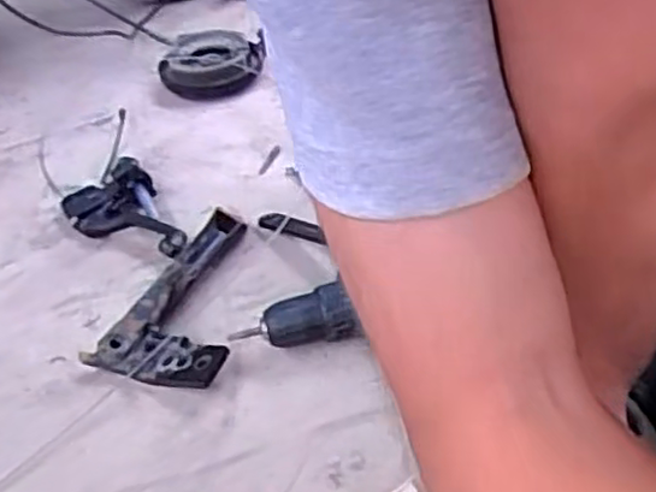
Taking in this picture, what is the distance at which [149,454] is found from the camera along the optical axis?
581 mm

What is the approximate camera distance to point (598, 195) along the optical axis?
23.2cm

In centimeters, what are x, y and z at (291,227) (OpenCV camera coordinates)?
(-3.2, -1.6, 72.4)

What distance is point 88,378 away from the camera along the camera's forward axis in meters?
0.648

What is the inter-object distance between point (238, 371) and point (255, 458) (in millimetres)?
85

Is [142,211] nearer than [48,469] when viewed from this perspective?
No

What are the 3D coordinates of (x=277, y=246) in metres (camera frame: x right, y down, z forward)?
(-0.045, 0.000, 0.730)

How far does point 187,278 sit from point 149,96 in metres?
0.400

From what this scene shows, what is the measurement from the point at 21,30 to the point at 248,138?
0.570m

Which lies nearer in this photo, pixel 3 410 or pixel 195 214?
pixel 3 410

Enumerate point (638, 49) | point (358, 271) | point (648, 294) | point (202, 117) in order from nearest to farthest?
1. point (638, 49)
2. point (358, 271)
3. point (648, 294)
4. point (202, 117)

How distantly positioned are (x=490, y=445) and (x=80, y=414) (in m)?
0.462

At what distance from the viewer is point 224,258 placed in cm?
72.5

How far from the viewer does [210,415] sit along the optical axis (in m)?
0.601

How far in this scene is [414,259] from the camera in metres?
0.222

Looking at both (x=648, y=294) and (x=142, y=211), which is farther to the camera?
(x=142, y=211)

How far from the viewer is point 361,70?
0.699ft

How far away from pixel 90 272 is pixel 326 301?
0.258 m

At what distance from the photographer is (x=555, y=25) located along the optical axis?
191mm

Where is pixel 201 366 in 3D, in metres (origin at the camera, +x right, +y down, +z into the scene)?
(-0.094, 0.090, 0.612)

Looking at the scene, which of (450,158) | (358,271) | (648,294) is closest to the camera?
(450,158)

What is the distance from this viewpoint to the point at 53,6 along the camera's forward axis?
4.240ft

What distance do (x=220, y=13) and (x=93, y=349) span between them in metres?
0.682
